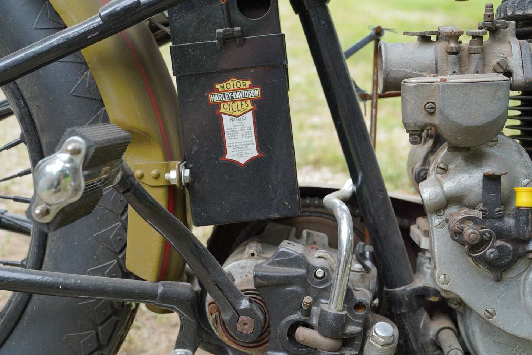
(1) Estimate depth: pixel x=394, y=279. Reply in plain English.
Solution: The estimated depth of pixel x=394, y=279 from the camera is 74.8 cm.
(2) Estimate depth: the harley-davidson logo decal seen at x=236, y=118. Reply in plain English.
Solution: The estimated depth of the harley-davidson logo decal seen at x=236, y=118 from the camera is 69.1 cm.
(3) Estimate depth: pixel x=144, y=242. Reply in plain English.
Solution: The estimated depth of pixel x=144, y=242 from the camera is 73.3 cm.
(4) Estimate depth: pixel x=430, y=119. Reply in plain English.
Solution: The estimated depth of pixel x=430, y=119 from the camera is 64.9 cm.
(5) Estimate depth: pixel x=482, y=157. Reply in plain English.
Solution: The estimated depth of pixel x=482, y=157 from the camera is 67.8 cm.
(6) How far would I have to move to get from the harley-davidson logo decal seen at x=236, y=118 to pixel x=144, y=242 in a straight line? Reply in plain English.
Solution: Pixel x=144, y=242 lies at a distance from the harley-davidson logo decal seen at x=236, y=118 of about 16.4 cm.
